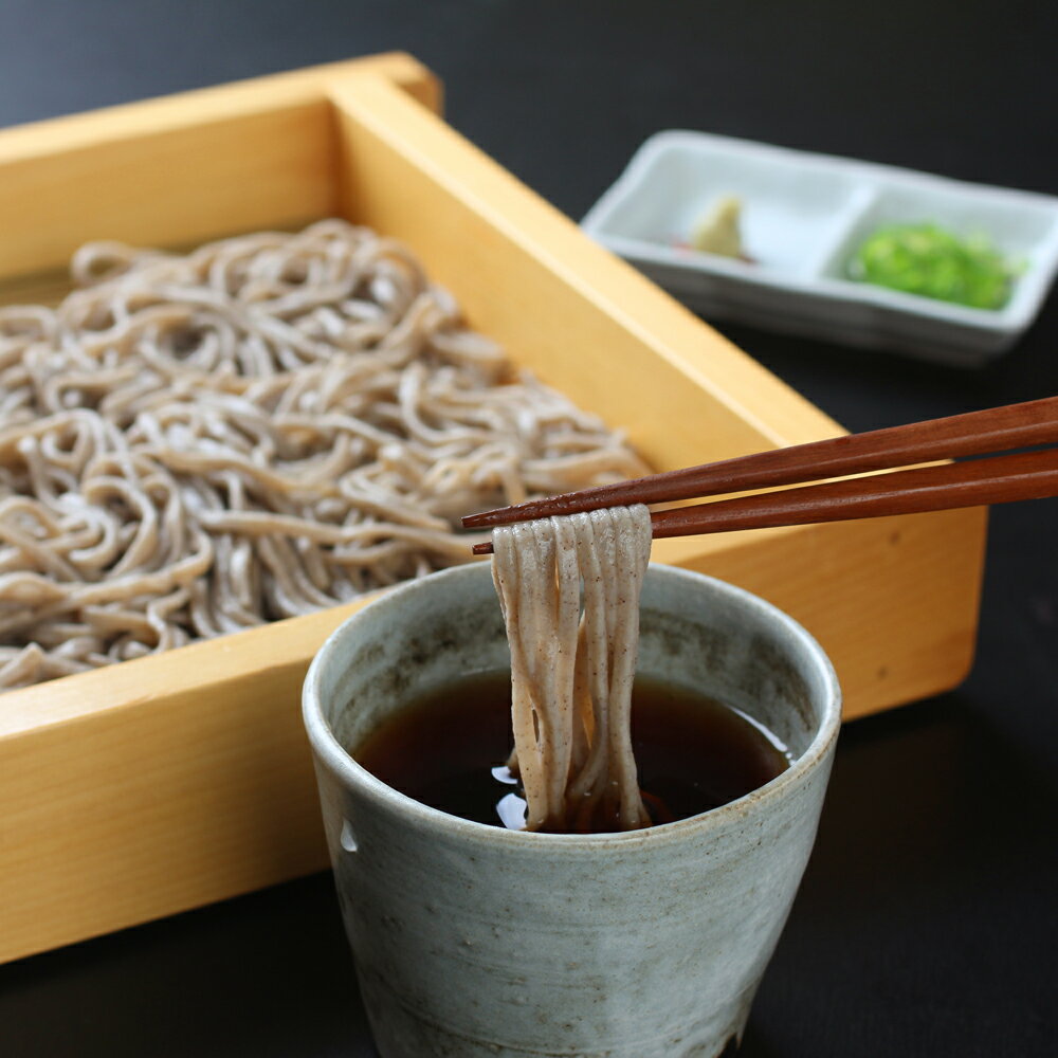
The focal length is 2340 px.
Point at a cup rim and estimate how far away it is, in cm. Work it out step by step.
Position in the image: (568, 841)
Edge pixels: (306, 731), (839, 727)
Apparent size = √((839 − 306)² + (731 − 727)²) = 533 px
Actual size ≈ 8.4 cm
Distance = focal length × actual size ÷ apparent size = 2340 × 8.4 ÷ 533 = 36.9 cm
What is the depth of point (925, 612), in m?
0.499
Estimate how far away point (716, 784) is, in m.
0.404
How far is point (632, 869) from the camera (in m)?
0.357
